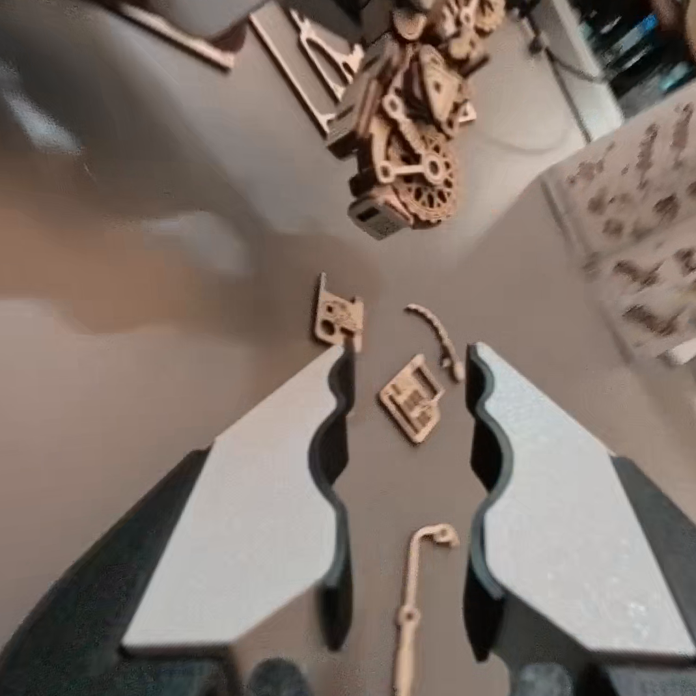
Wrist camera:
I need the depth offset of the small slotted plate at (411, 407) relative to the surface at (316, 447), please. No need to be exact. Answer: approximately 13 cm
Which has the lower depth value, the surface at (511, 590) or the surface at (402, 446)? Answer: the surface at (511, 590)
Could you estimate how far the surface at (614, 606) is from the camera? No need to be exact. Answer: approximately 6 cm
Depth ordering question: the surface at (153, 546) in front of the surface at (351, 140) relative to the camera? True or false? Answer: true
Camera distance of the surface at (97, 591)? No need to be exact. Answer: approximately 7 cm
